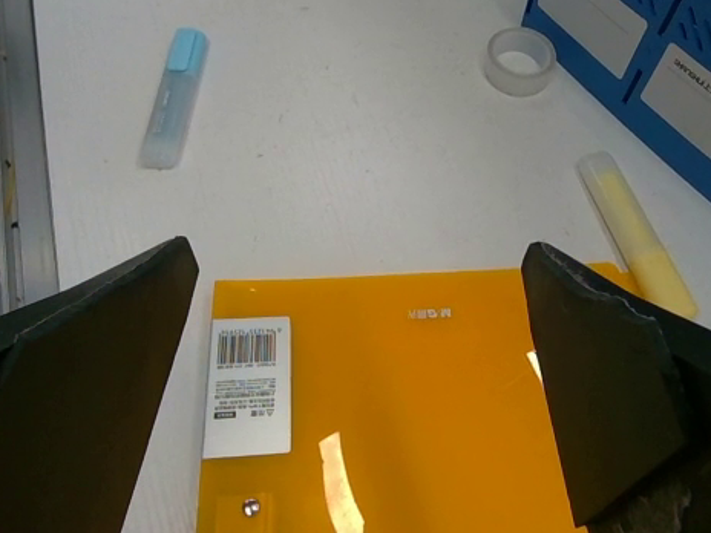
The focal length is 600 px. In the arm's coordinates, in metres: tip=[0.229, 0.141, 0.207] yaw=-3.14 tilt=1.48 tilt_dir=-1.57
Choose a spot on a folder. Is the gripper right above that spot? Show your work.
Folder: pixel (399, 428)
Where the gripper would land: (357, 429)
Error right in the picture: about 0.021 m
Error up in the picture: about 0.001 m
Picture right, in the arm's axes = (cos(yaw), sin(yaw)) = (cos(-3.14), sin(-3.14)) = (-1.000, -0.002)
Picture up, in the arm's axes = (-sin(yaw), cos(yaw)) = (0.002, -1.000)
Move = error right * picture right + error up * picture up = 0.021 * (-1.000, -0.002) + 0.001 * (0.002, -1.000) = (-0.021, -0.001) m
Goal = tip + move = (0.229, 0.141) + (-0.021, -0.001) = (0.208, 0.140) m
Distance to move = sqrt((-0.021)^2 + (-0.001)^2) = 0.021 m
Lined up (within 0.02 m)? 0.021 >= 0.02, so no
